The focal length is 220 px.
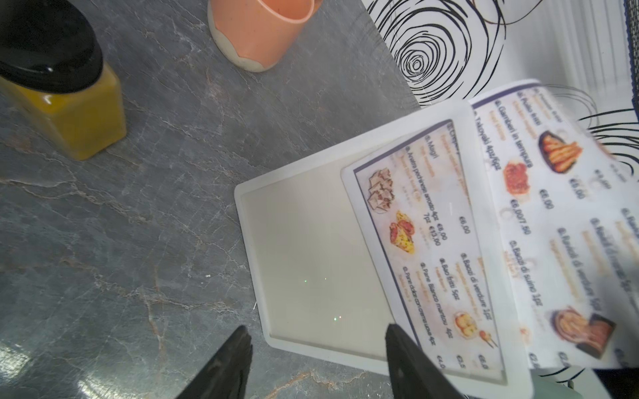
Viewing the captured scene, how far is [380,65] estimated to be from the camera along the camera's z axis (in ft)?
1.562

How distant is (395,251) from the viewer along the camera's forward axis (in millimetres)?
150

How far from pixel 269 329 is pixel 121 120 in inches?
8.76

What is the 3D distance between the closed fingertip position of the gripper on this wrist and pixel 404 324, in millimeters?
87

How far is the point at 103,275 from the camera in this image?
6.98 inches

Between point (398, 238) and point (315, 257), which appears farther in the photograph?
point (315, 257)

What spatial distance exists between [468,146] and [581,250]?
0.072 m

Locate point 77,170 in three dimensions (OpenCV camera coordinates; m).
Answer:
(-0.190, -0.024, 0.176)

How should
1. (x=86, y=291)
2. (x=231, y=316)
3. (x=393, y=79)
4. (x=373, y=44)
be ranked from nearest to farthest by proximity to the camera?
(x=86, y=291) < (x=231, y=316) < (x=373, y=44) < (x=393, y=79)

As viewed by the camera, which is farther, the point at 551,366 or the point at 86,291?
the point at 86,291

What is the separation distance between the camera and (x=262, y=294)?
240 mm

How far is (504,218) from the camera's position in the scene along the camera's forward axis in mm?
122

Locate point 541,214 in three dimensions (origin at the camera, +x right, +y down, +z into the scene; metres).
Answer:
(0.117, 0.006, 0.116)

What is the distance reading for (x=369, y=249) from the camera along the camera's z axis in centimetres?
16.0

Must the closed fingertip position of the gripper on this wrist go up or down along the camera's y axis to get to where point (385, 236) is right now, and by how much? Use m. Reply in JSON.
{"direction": "up", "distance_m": 0.028}

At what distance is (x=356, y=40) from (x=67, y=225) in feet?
1.602

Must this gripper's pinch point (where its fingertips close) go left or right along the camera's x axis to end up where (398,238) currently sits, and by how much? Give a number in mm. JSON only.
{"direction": "right", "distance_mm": 54}

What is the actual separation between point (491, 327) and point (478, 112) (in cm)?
11.3

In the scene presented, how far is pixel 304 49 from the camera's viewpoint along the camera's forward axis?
13.59 inches

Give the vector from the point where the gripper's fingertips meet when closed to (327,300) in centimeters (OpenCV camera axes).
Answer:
(0.9, 2.7, 9.2)

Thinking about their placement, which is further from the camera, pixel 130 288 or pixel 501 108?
pixel 130 288

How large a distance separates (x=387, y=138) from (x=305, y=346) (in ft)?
0.611

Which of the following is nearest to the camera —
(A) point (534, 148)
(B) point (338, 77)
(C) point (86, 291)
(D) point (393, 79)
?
(A) point (534, 148)

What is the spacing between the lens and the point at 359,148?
0.155 m

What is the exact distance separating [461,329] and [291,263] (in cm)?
13.4

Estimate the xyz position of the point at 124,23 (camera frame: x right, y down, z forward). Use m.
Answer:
(-0.181, -0.158, 0.209)

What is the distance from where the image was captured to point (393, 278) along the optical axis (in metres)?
0.153
